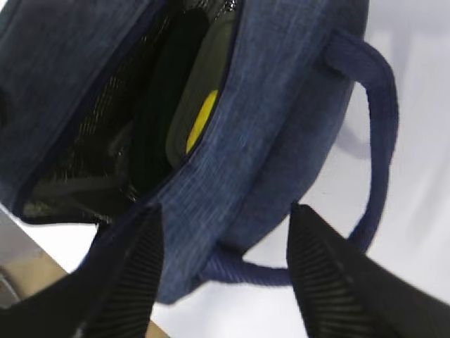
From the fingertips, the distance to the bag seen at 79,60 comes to 13.6 centimetres.
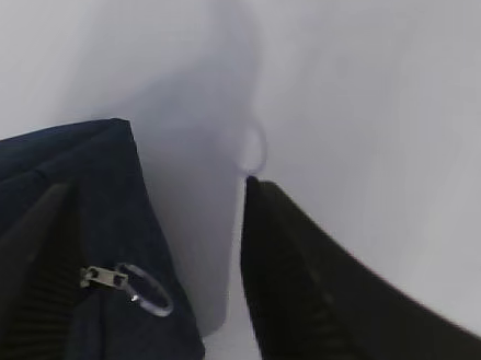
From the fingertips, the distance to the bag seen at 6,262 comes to 4.4 centimetres.
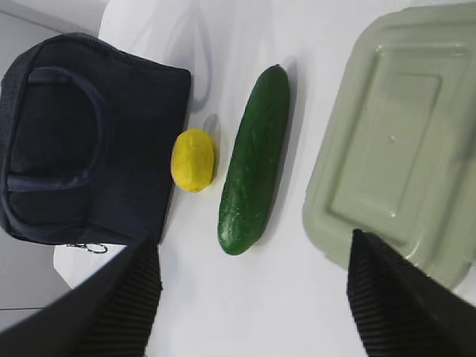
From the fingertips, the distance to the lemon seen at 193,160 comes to 29.8 centimetres.
